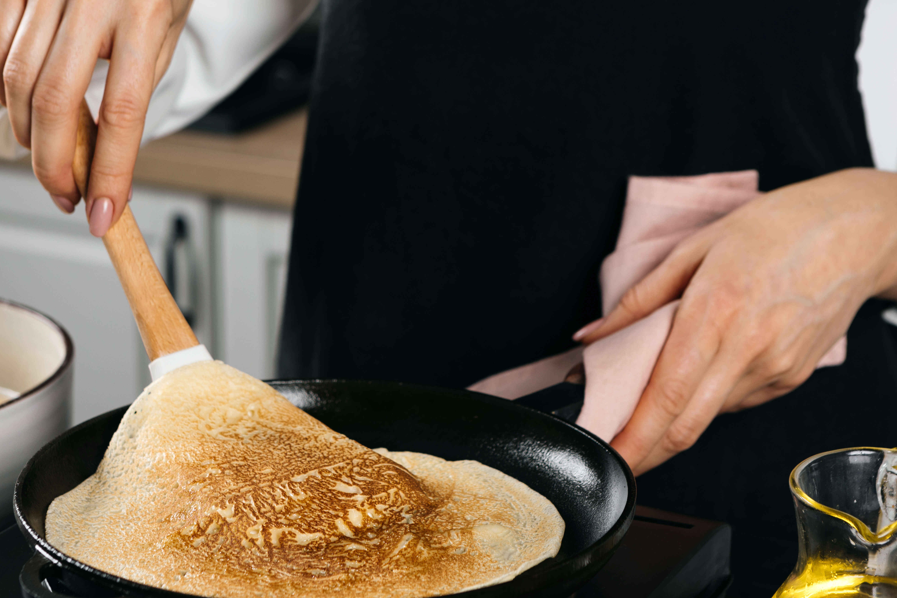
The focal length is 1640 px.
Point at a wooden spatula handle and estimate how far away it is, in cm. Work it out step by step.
Location: (134, 263)
Edge pixels: (80, 106), (175, 352)
Size in pixels = sqrt((175 - 80)^2 + (352 - 106)^2) = 264 px
Actual size: about 12.5 cm
Depth = focal length * actual size / size in pixels = 1640 * 12.5 / 264 = 77.7 cm
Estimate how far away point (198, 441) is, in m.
0.705
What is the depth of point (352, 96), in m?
1.003
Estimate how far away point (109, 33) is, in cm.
80.1
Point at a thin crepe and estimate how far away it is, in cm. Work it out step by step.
Location: (289, 505)
Edge pixels: (55, 500), (558, 541)
Size in pixels = sqrt((558 - 55)^2 + (541 - 500)^2) = 505 px
Actual size: about 20.8 cm
Depth = focal length * actual size / size in pixels = 1640 * 20.8 / 505 = 67.5 cm
